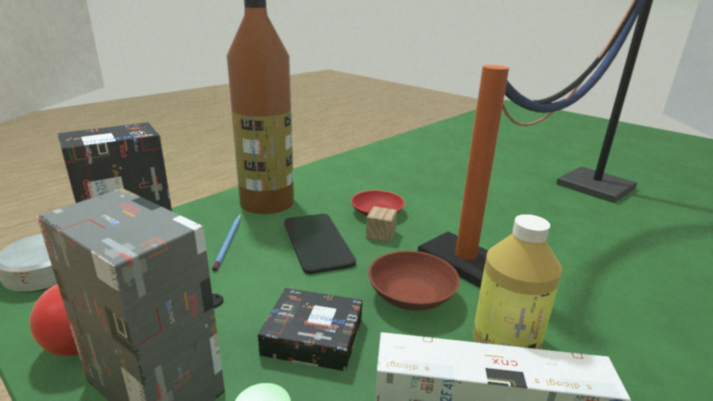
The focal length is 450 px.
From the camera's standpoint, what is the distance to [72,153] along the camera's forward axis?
1.594ft

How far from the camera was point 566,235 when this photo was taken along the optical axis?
0.675 meters

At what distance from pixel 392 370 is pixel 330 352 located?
67 millimetres

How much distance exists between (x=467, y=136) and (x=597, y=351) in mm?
723

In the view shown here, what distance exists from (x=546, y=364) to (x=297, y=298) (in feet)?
0.802

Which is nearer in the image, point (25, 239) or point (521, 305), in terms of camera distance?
point (521, 305)

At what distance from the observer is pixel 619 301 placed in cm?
53.2

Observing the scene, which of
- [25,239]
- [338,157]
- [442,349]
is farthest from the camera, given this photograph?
[338,157]

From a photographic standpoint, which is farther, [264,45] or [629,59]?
[629,59]

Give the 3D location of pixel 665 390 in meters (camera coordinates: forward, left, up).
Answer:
(0.415, -0.284, -0.174)

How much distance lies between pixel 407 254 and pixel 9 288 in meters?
0.457

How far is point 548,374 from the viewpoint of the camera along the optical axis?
0.377m

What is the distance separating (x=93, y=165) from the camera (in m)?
0.501

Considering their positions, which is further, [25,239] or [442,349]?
[25,239]

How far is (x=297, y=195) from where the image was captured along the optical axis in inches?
30.40

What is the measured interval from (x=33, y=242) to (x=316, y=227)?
13.75 inches

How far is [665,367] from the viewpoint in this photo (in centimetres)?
44.0

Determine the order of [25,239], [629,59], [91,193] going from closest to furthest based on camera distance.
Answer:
[91,193], [25,239], [629,59]

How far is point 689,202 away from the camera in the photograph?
795 millimetres

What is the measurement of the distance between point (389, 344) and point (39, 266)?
15.75 inches

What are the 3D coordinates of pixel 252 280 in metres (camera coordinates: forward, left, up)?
(0.548, 0.126, -0.097)

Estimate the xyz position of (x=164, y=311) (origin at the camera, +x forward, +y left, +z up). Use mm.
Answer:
(319, 135, -78)

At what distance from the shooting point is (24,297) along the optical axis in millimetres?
507
